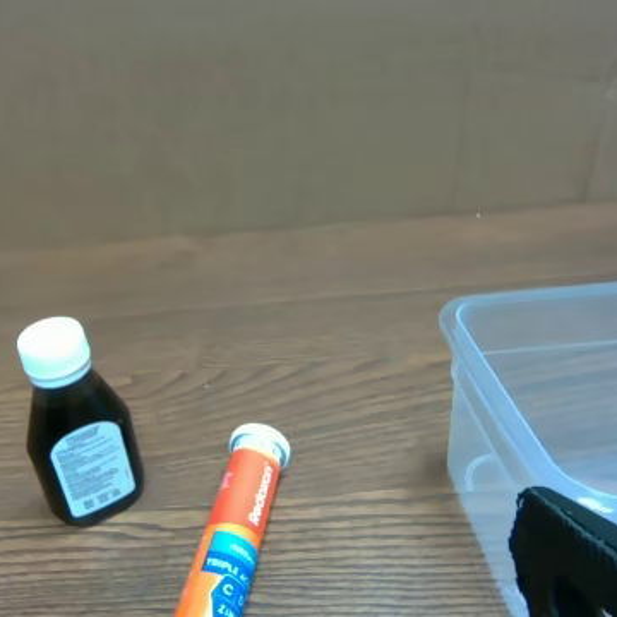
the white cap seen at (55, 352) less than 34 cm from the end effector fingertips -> yes
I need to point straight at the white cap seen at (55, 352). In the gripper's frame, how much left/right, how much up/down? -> 8.6 cm to the left, 5.6 cm down
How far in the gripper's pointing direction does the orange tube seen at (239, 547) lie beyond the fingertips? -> approx. 10.4 cm
